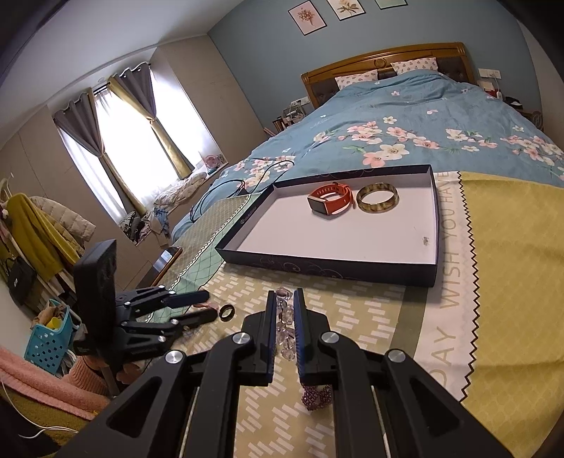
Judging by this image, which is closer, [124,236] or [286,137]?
[286,137]

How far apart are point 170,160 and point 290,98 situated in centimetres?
165.1

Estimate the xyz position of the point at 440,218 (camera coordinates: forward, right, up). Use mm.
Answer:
(208, 188, 30)

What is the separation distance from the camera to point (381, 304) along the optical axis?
17.7cm

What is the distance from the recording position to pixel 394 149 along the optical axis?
0.504 metres

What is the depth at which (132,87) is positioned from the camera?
1.582m

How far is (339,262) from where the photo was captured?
0.655 feet

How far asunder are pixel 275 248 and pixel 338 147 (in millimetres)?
470

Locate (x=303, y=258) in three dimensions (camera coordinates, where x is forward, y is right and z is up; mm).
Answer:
(223, 21, -14)

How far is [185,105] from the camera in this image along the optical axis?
1.997 metres

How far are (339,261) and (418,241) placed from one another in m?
0.096

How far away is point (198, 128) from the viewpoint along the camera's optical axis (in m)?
2.213

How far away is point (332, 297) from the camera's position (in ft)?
0.684

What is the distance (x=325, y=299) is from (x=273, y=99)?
112.96 inches

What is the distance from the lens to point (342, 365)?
60 millimetres

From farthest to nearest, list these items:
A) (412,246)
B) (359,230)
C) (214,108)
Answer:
(214,108) > (359,230) > (412,246)

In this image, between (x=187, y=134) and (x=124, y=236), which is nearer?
(x=124, y=236)
